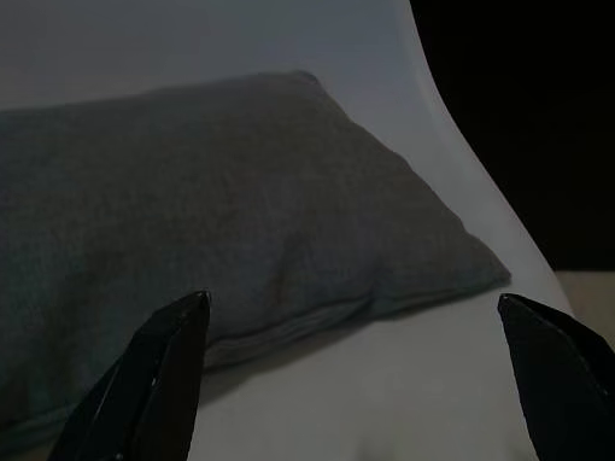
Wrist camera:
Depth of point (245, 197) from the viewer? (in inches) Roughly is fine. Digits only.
10

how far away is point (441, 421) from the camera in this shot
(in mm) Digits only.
237

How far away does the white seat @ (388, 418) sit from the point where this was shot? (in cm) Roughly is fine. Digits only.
24

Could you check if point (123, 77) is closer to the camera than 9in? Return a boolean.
False

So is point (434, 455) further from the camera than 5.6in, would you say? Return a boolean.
True

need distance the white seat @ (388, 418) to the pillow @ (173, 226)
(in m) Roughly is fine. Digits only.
0.14

